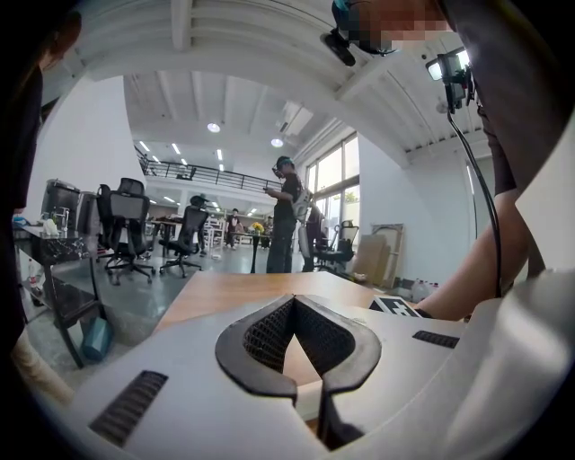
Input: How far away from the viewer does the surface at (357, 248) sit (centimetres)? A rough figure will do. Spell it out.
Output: three hundred thirteen centimetres
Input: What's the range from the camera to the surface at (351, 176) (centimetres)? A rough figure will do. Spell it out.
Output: three hundred eighty-three centimetres
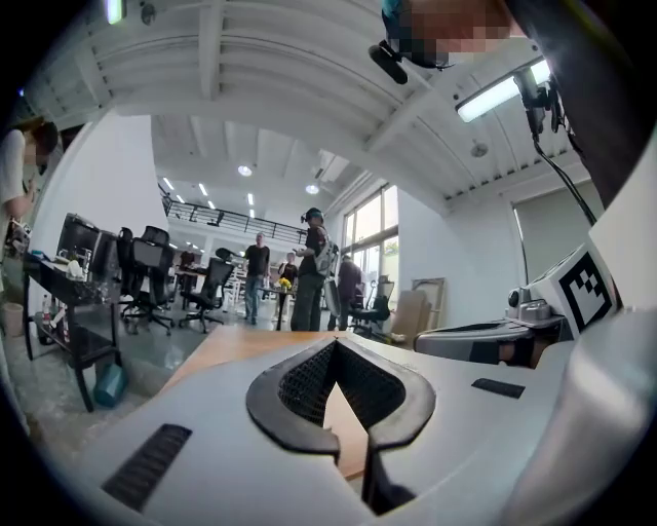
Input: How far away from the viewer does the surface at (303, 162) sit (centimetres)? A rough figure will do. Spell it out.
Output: five hundred one centimetres
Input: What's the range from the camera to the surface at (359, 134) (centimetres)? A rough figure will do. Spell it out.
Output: one hundred fifty-two centimetres
